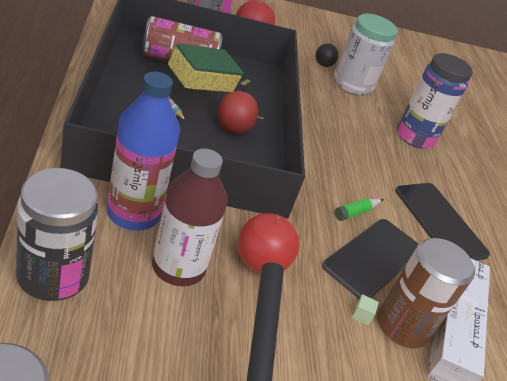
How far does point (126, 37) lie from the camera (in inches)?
42.76

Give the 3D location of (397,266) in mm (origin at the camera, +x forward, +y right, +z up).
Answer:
(823, 185, -97)

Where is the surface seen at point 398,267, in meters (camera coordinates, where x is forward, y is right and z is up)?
(0.822, 0.187, -0.099)

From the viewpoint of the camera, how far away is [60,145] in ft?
2.769

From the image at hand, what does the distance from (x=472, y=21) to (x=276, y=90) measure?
8.528ft

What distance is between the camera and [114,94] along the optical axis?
37.58 inches

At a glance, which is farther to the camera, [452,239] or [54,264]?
[452,239]

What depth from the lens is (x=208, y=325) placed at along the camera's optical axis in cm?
68.9

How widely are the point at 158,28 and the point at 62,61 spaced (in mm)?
1206

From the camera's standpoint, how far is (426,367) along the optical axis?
72.2cm

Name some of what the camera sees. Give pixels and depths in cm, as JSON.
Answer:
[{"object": "box", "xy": [463, 334], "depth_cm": 71.9}, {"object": "ball", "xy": [326, 55], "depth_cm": 116.5}]

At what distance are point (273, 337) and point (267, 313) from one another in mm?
22

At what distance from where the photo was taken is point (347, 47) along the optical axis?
111.0cm

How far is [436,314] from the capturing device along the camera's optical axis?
692 mm

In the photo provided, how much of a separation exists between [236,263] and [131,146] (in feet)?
0.629

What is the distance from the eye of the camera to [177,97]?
0.992m

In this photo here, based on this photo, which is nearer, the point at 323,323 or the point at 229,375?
the point at 229,375

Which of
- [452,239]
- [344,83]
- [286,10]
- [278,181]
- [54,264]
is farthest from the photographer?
[286,10]
